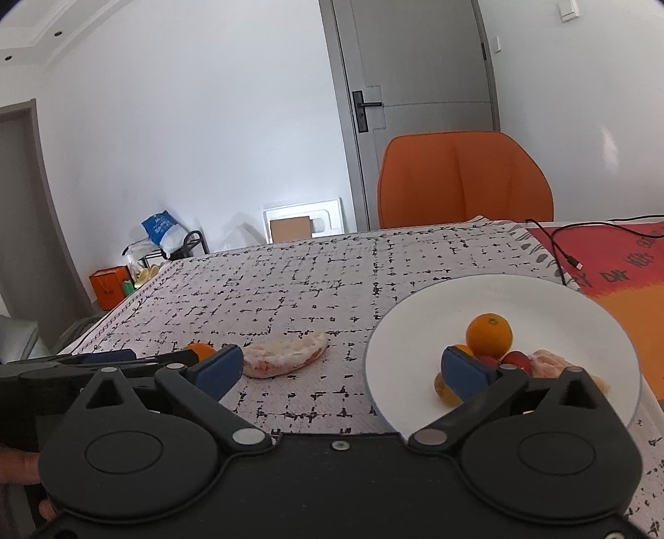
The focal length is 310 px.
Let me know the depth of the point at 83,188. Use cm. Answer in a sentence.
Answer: Looking through the camera, the point at 83,188 is about 178.4 cm away.
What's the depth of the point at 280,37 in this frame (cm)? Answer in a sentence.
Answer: The depth of the point at 280,37 is 131.0 cm.
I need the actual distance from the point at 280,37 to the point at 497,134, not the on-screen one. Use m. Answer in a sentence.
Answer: Going straight from the point at 280,37 to the point at 497,134 covers 1.330 m.
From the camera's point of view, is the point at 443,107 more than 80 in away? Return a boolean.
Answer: False
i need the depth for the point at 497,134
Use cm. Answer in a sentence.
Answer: The distance between the lens and the point at 497,134 is 70.6 cm.
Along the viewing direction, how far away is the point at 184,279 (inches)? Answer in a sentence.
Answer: The camera is separated from the point at 184,279 by 19.1 in.
